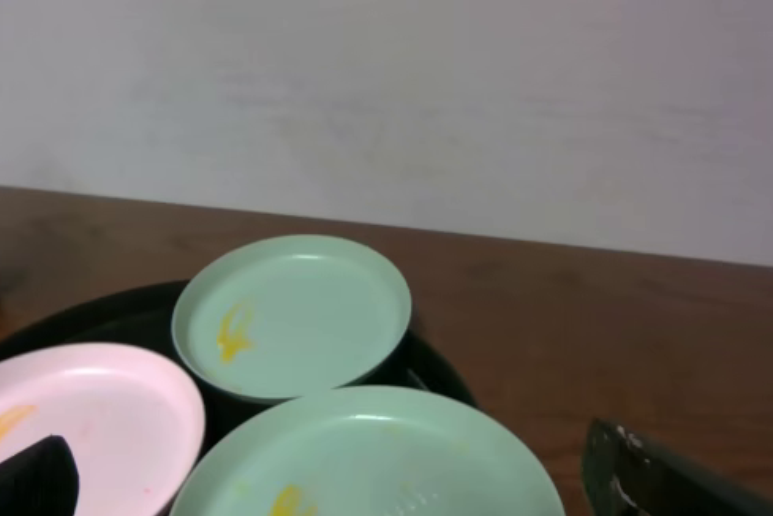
to point at the plate at 372,477 how must the gripper move in left right and up down
No need to be exact.
0.03 m to the right / 0.15 m down
From the camera, how far is the plate at 372,477? No need to be exact.
0.29 m
